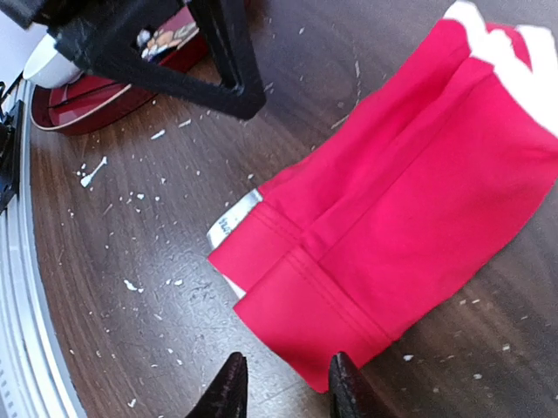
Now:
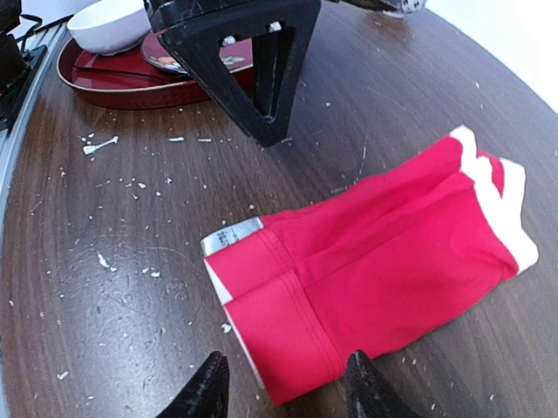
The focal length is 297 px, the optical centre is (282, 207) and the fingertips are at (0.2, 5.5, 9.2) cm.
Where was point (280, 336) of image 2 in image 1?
[303, 324]
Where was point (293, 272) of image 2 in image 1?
[300, 247]
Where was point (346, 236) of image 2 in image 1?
[355, 180]
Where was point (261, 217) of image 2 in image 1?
[260, 186]
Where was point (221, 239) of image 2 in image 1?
[223, 228]
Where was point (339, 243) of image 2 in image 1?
[348, 192]
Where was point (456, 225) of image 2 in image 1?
[486, 125]
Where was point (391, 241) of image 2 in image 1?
[410, 169]
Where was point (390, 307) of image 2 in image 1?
[429, 251]
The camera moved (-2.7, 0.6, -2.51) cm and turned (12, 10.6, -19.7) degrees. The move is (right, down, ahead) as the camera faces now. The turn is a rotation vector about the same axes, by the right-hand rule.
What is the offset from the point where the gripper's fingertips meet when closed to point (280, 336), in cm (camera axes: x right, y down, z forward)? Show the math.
In image 1: (303, 324)
Lens distortion: small
Without the rotation = (303, 324) rotated by (-12, -10.6, 19.7) degrees = (190, 396)
Parallax in x = 190 - 280 = -90 px
Pixels from centre = 190 - 282 = -92 px
Depth = (focal length * move right - pixels from centre * move ahead) / parallax = (297 * (-2.7) - (-92) * (-2.51)) / (-90) = (-801.9 - 230.92) / (-90) = -1032.82 / (-90) = 11.5 cm
Right of the camera ~ -0.1 cm
Down from the camera ~ 5.3 cm
Offset = (right, down, depth) - fingertips = (-0.1, 5.3, 11.5) - (0.2, 5.5, 9.2) = (-0.3, -0.2, 2.3) cm
Between the fingers? no
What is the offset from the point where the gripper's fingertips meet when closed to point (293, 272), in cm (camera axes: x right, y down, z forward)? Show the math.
In image 1: (300, 247)
Lens distortion: small
Without the rotation = (300, 247) rotated by (-12, -10.6, 19.7) degrees = (219, 307)
Parallax in x = 219 - 293 = -74 px
Pixels from centre = 219 - 282 = -63 px
Depth = (focal length * move right - pixels from centre * move ahead) / parallax = (297 * (-2.7) - (-63) * (-2.51)) / (-74) = (-801.9 - 158.13) / (-74) = -960.03 / (-74) = 13.0 cm
Right of the camera = (x - centre x) * depth / focal length = (293 - 282) * 13.0 / 297 = 0.5 cm
Down from the camera = (y - centre y) * depth / focal length = (272 - 207) * 13.0 / 297 = 2.8 cm
Offset = (right, down, depth) - fingertips = (0.5, 2.8, 13.0) - (0.2, 5.5, 9.2) = (0.3, -2.7, 3.8) cm
Between the fingers? no
